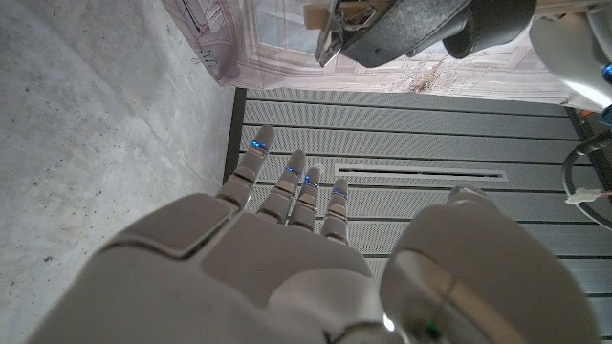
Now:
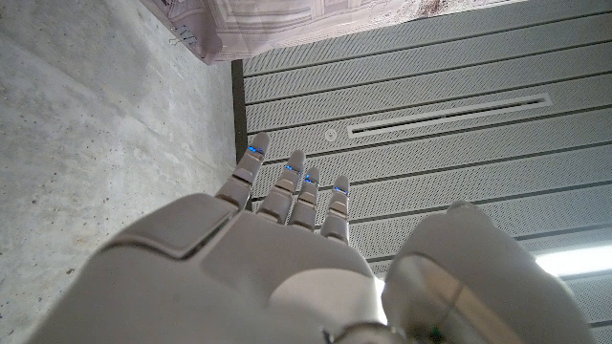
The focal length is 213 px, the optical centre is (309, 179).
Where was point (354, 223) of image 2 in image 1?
hidden
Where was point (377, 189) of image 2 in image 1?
[357, 228]
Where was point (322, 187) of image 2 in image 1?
hidden
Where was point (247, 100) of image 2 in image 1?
[245, 120]
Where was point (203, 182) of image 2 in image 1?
[189, 190]
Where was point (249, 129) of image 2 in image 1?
[241, 147]
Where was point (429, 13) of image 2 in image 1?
[417, 91]
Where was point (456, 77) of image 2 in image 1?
[433, 141]
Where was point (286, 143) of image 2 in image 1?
[275, 168]
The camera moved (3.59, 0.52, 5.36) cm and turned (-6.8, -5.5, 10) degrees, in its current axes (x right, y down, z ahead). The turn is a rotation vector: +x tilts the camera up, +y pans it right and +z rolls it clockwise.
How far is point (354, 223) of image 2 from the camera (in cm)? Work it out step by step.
Same point in image 1: hidden, so can't triangulate
Estimated depth: about 120.3 cm
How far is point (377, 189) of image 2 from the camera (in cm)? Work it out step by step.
Same point in image 1: (357, 228)
Lens distortion: small
Corrected for the turn = (357, 228) rotated by (6.8, 5.5, -10) degrees = (384, 192)
Disparity in x = 384 - 377 = 7 px, too small to triangulate
Estimated depth: about 123.9 cm
